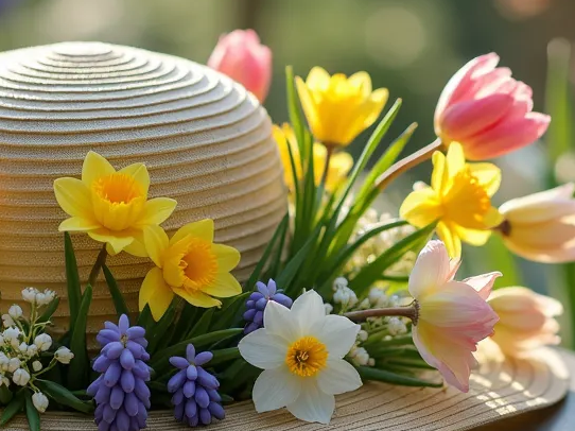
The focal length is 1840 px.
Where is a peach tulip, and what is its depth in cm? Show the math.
Pixel: (449, 313)
Endpoints: (437, 240), (463, 389)
Span in pixels = √((463 − 437)² + (389 − 240)²) = 151 px
Physical span ≈ 6.7 cm
Distance = focal length × physical span / span in pixels = 1840 × 6.7 / 151 = 81.6 cm
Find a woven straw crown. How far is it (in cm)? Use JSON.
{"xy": [55, 140], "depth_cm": 84.3}
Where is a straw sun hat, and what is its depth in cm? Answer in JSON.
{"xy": [24, 245], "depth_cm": 84.7}
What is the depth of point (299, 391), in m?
0.818
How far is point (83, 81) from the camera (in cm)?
87.2
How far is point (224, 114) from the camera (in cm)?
87.4
